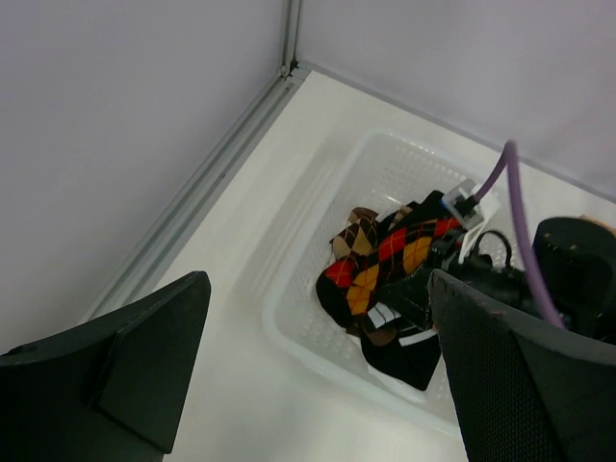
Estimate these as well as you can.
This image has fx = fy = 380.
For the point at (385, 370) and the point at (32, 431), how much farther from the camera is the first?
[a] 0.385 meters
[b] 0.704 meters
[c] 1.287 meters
a
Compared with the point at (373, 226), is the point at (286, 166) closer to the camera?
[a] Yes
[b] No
b
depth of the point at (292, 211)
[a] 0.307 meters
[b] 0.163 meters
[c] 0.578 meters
c
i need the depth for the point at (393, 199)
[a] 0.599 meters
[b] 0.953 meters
a
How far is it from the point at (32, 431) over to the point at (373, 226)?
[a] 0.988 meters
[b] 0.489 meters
b
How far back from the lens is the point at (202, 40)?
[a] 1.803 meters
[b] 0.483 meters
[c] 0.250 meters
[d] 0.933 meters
b
